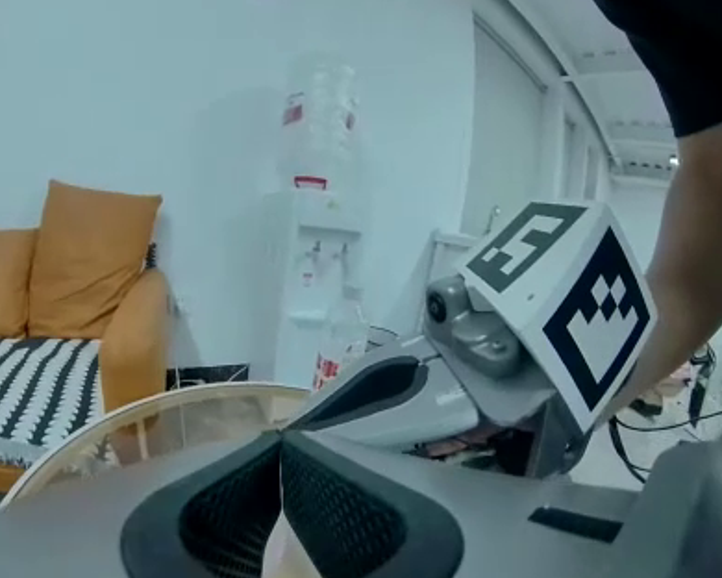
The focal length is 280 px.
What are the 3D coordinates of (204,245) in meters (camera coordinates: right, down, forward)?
(-0.624, -0.187, 1.012)

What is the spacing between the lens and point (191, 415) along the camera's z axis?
0.414 meters

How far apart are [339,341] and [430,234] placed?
1531 mm

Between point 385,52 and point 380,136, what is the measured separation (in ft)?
1.573

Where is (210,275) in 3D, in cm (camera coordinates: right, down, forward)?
(-62.4, -6.4, 105.7)

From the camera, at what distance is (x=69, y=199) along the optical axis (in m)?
0.596

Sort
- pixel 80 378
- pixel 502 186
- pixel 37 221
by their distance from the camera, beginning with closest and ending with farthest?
pixel 80 378 → pixel 37 221 → pixel 502 186

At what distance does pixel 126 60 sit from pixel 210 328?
1184 millimetres

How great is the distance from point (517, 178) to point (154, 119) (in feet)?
9.721

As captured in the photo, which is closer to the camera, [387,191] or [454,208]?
[387,191]

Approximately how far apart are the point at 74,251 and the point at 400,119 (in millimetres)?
1617

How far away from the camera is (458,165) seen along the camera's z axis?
1812 millimetres

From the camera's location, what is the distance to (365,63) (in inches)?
48.92

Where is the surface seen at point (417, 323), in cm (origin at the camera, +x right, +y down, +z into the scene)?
(38.4, 22.8, 194.5)

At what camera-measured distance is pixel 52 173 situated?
579mm

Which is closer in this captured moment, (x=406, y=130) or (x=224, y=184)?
(x=224, y=184)

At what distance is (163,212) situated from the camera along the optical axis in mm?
883

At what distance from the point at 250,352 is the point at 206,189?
0.774 m

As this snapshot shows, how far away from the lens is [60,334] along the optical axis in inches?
20.26

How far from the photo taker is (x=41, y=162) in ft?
1.775

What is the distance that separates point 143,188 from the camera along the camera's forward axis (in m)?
0.811

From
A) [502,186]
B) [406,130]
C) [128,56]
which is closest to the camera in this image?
[128,56]

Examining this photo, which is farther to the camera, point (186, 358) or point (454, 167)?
point (454, 167)
